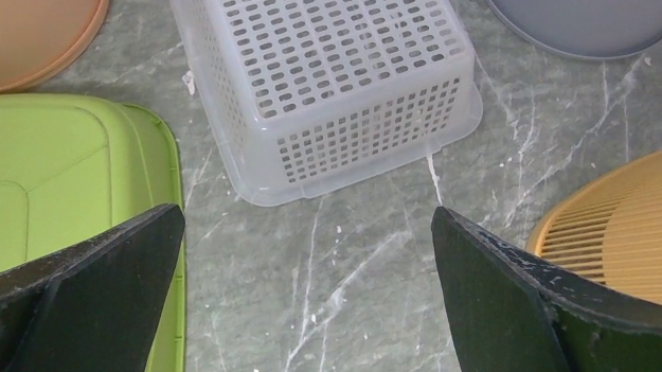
<question>For the container at (15, 173), what's the left/right correction for the gripper?</question>
<answer>239 millimeters to the left</answer>
<question>To get my fingers lined up with the white basket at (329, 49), which way and how far do I move sideways?</question>
<answer>9 millimeters to the right</answer>
<question>Still short of the container at (15, 173) after the jaws advance 220 millimeters straight ahead?</question>
<answer>no</answer>
<question>How far is the white basket in front of your fingers, counting only the direction they point?</question>
<answer>224 millimeters</answer>
